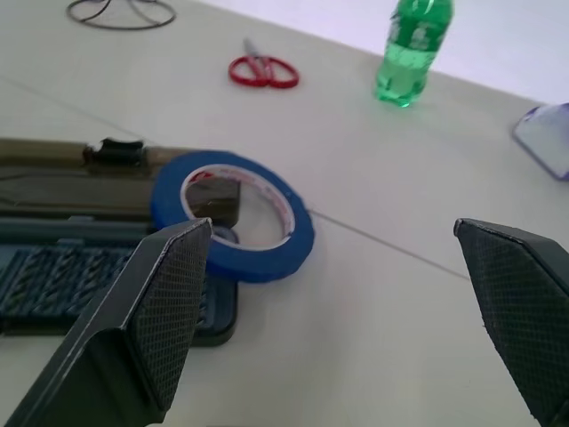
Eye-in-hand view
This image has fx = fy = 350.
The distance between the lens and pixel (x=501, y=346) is 8.0 cm.
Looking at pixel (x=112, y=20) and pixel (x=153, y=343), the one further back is pixel (x=112, y=20).
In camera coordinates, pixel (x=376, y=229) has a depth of 27.7 cm.
